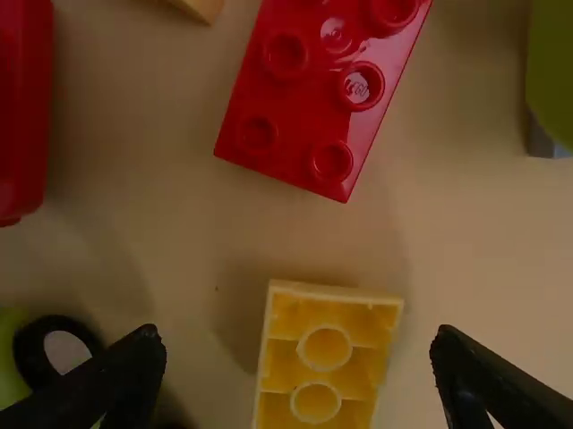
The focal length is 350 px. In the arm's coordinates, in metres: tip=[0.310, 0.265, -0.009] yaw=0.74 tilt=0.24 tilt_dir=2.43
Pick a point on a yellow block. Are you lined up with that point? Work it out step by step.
Yellow block: at (322, 358)
Where the gripper would land: (296, 344)
Offset right in the picture ≈ 0.007 m
Offset up in the picture ≈ -0.001 m
Picture right, in the arm's axes = (cos(yaw), sin(yaw)) = (cos(0.74), sin(0.74)) = (0.738, 0.674)
Picture up, in the arm's axes = (-sin(yaw), cos(yaw)) = (-0.674, 0.738)
Move = offset right × picture right + offset up × picture up = 0.007 × (0.738, 0.674) + (-0.001) × (-0.674, 0.738) = (0.006, 0.004) m
Goal = tip + move = (0.310, 0.265) + (0.006, 0.004) = (0.316, 0.269) m
Distance to move = √(0.006² + 0.004²) = 0.007 m
Lined up (within 0.02 m)? 0.007 < 0.02, so yes
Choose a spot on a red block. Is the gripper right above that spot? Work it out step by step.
Red block: at (322, 84)
Where the gripper would land: (296, 344)
Offset right in the picture ≈ 0.006 m
Offset up in the picture ≈ 0.065 m
Picture right, in the arm's axes = (cos(yaw), sin(yaw)) = (cos(0.74), sin(0.74)) = (0.738, 0.674)
Picture up, in the arm's axes = (-sin(yaw), cos(yaw)) = (-0.674, 0.738)
Move = offset right × picture right + offset up × picture up = 0.006 × (0.738, 0.674) + 0.065 × (-0.674, 0.738) = (-0.039, 0.052) m
Goal = tip + move = (0.310, 0.265) + (-0.039, 0.052) = (0.271, 0.317) m
Distance to move = √((-0.039)² + 0.052²) = 0.065 m
Lined up (within 0.02 m)? 0.065 ≥ 0.02, so no
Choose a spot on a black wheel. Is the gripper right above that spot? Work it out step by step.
Black wheel: at (64, 349)
Where the gripper would land: (296, 344)
Offset right in the picture ≈ -0.062 m
Offset up in the picture ≈ 0.000 m
Picture right, in the arm's axes = (cos(yaw), sin(yaw)) = (cos(0.74), sin(0.74)) = (0.738, 0.674)
Picture up, in the arm's axes = (-sin(yaw), cos(yaw)) = (-0.674, 0.738)
Move = offset right × picture right + offset up × picture up = -0.062 × (0.738, 0.674) + 0.000 × (-0.674, 0.738) = (-0.046, -0.042) m
Goal = tip + move = (0.310, 0.265) + (-0.046, -0.042) = (0.264, 0.223) m
Distance to move = √((-0.046)² + (-0.042)²) = 0.062 m
Lined up (within 0.02 m)? 0.062 ≥ 0.02, so no
